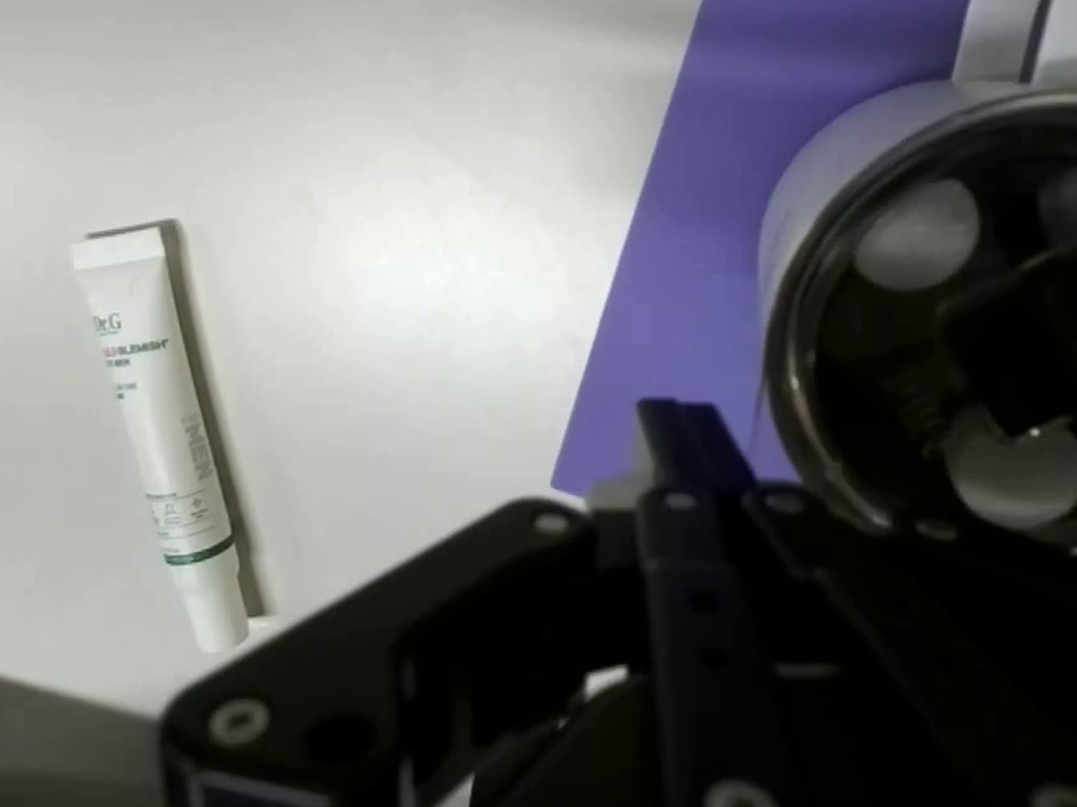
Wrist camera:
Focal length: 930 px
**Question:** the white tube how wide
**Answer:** I'd say 2.2 cm.

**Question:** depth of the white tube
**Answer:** It's roughly 29.1 cm from the lens.

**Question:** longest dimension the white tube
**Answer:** 14.2 cm, roughly.

